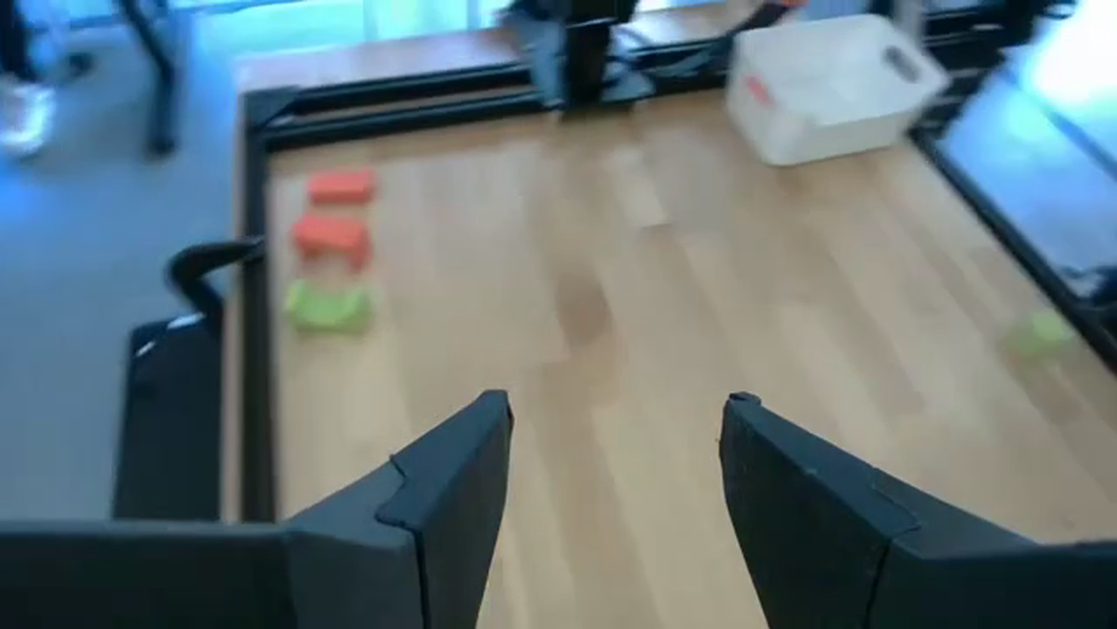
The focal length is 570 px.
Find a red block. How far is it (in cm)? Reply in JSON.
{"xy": [323, 233], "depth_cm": 51.3}
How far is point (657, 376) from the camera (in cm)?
48.2
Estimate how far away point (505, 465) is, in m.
0.10
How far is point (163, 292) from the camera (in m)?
1.47
